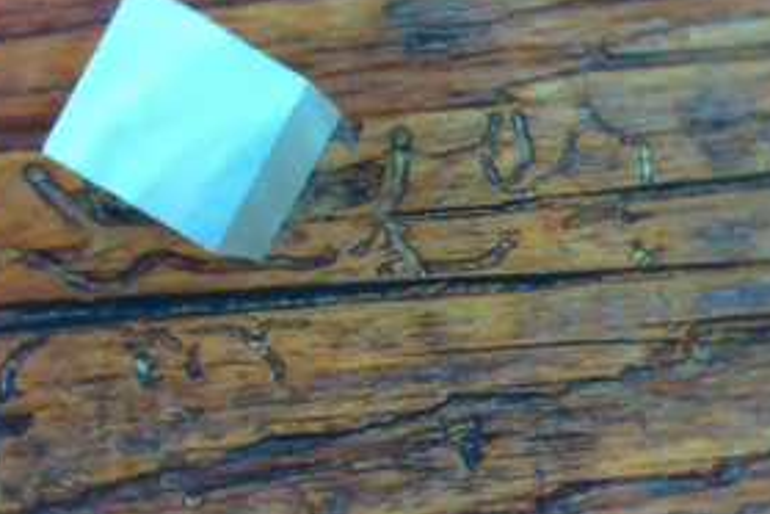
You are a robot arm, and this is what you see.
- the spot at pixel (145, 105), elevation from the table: 6.0 centimeters
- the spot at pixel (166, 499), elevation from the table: 0.0 centimeters
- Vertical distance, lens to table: 44.0 centimeters
